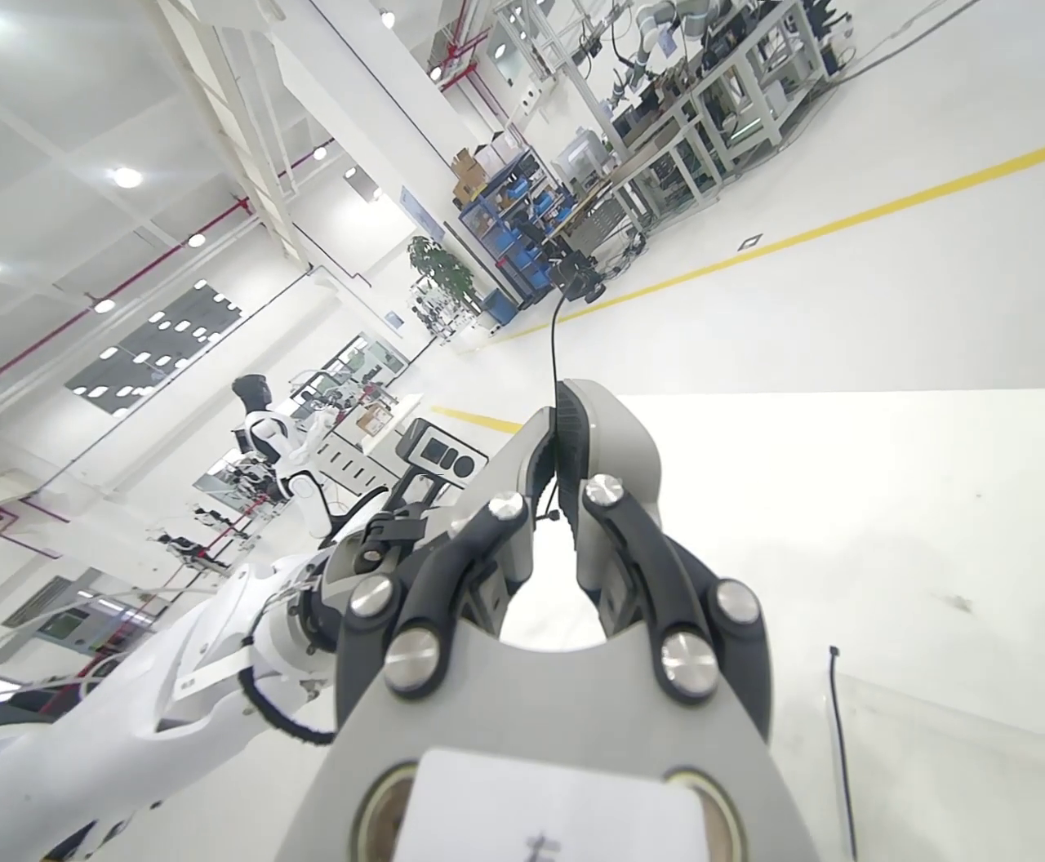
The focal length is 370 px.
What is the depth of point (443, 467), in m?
0.288
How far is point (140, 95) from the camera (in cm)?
373.5
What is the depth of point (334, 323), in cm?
624.9
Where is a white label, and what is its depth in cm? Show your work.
Position in the image: (473, 806)
Edge pixels: (408, 805), (700, 805)
Span in the image = 700 - 408 = 292 px
True span ~ 3.5 cm
Distance = focal length * true span / span in the image = 370 * 3.5 / 292 = 4.4 cm
